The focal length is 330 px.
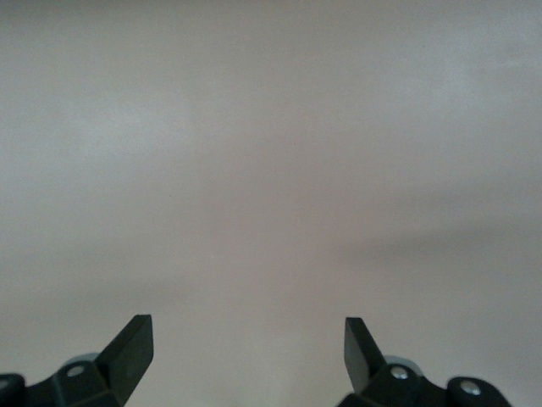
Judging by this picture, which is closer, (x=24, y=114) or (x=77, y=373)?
(x=77, y=373)

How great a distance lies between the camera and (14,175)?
1.831 feet

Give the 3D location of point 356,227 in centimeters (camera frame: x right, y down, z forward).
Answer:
(14.0, 3.8, 54.9)

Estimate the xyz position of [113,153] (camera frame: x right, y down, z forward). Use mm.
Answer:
(-267, -86, 544)

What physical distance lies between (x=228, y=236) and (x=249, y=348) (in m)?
0.215

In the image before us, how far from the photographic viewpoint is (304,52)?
503mm

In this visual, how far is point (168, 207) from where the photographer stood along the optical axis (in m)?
0.557

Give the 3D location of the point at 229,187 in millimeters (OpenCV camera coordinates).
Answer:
(-72, -28, 547)

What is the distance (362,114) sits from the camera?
1.694 feet

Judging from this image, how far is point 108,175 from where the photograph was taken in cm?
55.1

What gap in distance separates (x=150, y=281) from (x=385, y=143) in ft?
1.531

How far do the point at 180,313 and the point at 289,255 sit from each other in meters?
0.226

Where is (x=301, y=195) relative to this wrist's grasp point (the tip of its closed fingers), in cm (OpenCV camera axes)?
(5.8, -7.5, 38.0)

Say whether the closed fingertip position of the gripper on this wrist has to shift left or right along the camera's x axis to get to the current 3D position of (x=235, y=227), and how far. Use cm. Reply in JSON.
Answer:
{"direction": "left", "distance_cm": 5.3}

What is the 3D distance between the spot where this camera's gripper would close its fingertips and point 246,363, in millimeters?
501

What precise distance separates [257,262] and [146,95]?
330 mm

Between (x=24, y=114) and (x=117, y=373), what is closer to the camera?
(x=117, y=373)

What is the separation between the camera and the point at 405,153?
1.721 feet

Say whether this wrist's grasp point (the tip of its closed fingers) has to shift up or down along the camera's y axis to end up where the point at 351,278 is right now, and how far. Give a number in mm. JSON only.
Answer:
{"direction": "down", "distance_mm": 68}

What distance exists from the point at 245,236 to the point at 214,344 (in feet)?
0.705

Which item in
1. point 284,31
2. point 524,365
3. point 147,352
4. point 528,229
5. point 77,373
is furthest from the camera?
point 524,365

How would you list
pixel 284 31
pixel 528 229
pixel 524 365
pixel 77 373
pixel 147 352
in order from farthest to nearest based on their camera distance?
pixel 524 365 > pixel 528 229 > pixel 284 31 > pixel 147 352 > pixel 77 373

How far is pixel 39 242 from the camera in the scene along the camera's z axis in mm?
579

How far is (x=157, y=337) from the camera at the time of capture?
60.4 centimetres

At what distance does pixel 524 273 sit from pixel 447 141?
10.45 inches

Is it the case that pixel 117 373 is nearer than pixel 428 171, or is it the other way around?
pixel 117 373

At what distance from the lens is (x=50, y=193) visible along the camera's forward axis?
561 mm
